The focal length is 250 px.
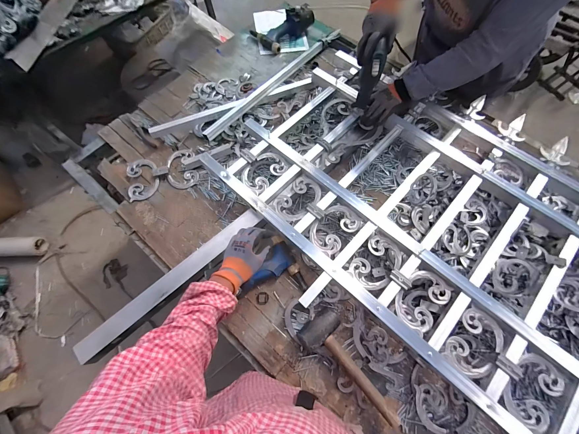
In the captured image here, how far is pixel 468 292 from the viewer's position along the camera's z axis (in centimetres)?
60.4

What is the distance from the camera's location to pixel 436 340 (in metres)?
0.57

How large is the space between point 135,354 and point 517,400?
81.3 cm

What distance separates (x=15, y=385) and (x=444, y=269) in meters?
1.93

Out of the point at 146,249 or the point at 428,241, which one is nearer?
the point at 428,241

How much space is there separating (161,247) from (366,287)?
592mm

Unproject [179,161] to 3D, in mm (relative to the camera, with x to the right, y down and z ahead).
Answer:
(-375, -188, 858)

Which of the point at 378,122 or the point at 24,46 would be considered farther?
the point at 24,46

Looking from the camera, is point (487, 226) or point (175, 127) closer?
point (487, 226)

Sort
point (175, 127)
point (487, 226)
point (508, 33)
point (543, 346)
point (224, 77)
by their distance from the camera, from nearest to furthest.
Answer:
point (543, 346)
point (508, 33)
point (487, 226)
point (175, 127)
point (224, 77)

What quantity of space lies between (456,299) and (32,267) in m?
2.04

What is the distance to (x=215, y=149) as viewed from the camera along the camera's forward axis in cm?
85.3

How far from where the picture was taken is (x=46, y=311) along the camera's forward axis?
1.37 m

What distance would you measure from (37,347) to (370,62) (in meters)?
1.92

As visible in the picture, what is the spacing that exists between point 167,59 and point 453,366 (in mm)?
1899

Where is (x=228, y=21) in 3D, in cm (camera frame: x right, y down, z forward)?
(-39.6, -126.1, 162.9)

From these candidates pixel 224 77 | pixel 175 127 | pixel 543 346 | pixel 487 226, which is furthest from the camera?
pixel 224 77

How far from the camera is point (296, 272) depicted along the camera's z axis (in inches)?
27.52

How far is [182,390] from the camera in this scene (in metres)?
0.33

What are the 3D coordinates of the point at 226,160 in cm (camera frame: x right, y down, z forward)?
(-21.6, -19.5, 86.5)

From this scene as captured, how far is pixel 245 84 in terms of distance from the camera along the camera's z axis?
3.218 feet

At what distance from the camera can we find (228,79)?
3.269 feet

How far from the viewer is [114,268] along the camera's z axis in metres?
1.43
